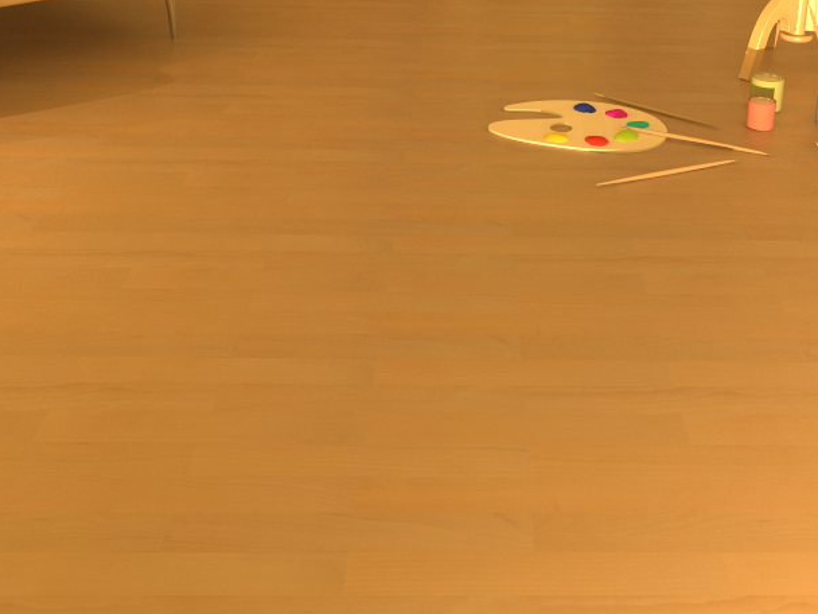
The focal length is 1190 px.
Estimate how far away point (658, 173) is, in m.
2.285
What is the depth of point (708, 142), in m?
2.445
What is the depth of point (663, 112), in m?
2.620
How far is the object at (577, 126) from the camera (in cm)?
253.1
